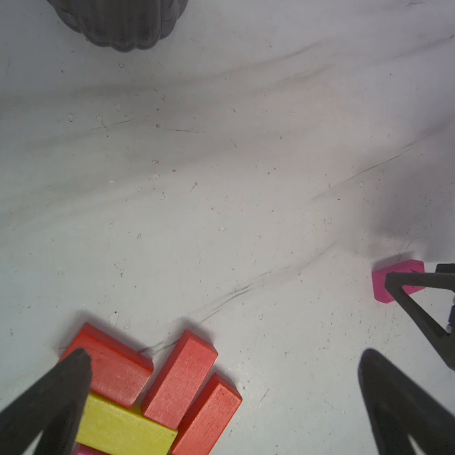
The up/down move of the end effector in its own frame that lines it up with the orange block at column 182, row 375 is 10.9 centimetres down.
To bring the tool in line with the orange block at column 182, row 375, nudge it left.
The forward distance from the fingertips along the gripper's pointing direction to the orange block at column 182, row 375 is 6.8 centimetres.
